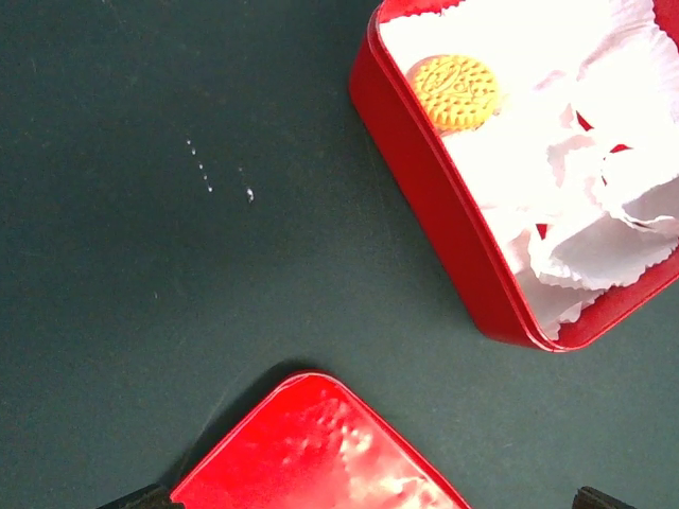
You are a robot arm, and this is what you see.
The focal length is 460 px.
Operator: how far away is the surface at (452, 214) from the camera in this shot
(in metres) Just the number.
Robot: 0.215
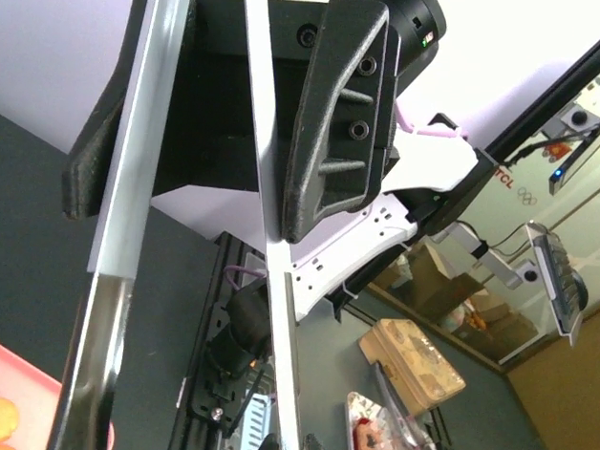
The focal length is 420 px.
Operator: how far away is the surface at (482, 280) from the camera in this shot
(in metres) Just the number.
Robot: 3.167
